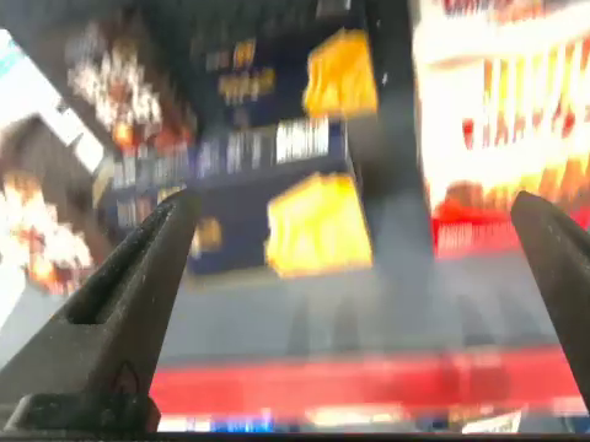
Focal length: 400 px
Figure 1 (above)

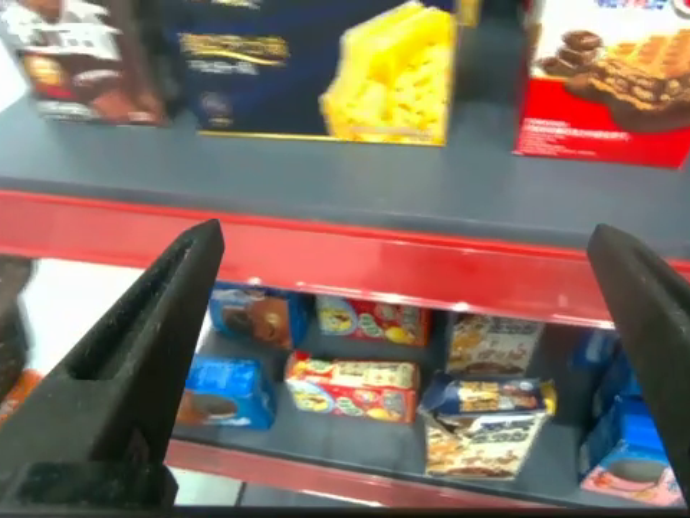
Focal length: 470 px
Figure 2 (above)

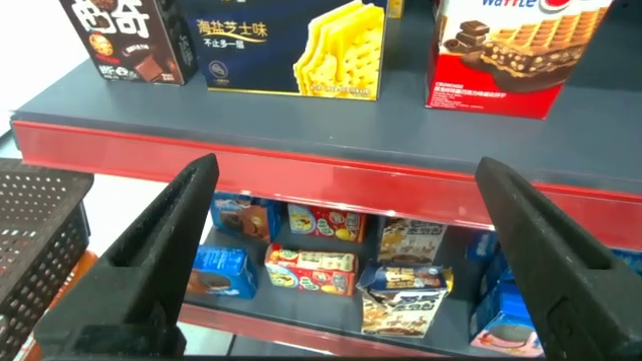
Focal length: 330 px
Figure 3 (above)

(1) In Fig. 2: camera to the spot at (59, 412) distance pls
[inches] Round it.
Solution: I'd estimate 3 inches.
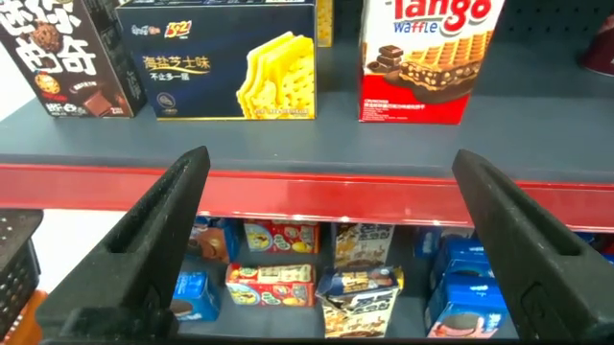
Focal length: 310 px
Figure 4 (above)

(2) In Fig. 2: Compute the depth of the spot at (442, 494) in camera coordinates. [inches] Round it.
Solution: The depth is 18 inches.
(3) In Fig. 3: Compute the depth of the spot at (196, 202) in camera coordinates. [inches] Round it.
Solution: Estimated at 4 inches.
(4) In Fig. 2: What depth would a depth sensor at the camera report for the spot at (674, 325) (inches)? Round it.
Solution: It's about 3 inches away.
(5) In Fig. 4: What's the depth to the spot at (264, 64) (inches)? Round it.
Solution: Roughly 9 inches from the viewpoint.
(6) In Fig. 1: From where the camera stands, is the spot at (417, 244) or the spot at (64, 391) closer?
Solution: That's the spot at (64, 391).
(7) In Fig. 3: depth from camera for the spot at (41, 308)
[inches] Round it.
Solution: 10 inches, roughly.
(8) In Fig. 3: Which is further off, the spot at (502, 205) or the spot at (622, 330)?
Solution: The more distant is the spot at (502, 205).
